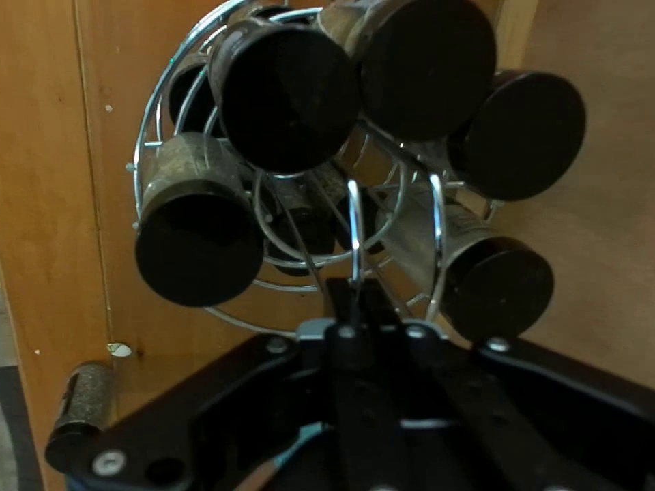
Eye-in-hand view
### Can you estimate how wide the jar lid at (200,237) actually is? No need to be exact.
approximately 4 centimetres

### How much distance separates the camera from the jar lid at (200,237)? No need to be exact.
approximately 16 centimetres

